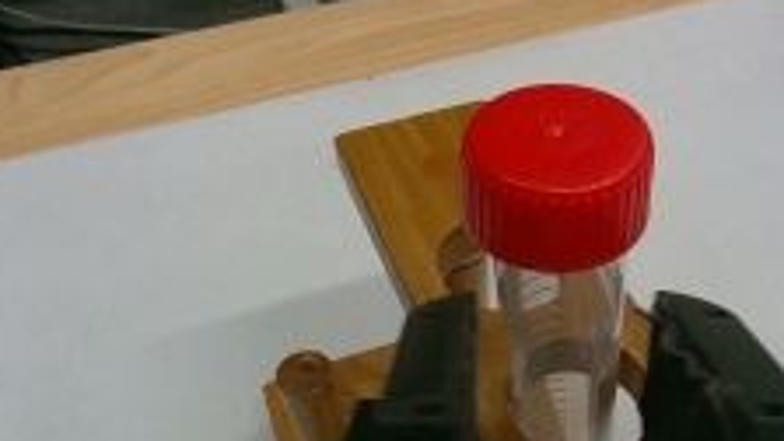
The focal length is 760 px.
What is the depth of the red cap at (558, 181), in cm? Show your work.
Real size: about 1.8 cm
Edge pixels: (558, 85), (558, 271)
Size in the image = 271 - 85 = 186 px
Distance from the camera = focal length * real size / size in the image = 760 * 1.8 / 186 = 7.4 cm
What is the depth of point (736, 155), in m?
0.283
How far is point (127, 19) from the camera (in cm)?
147.4
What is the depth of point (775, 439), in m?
0.073
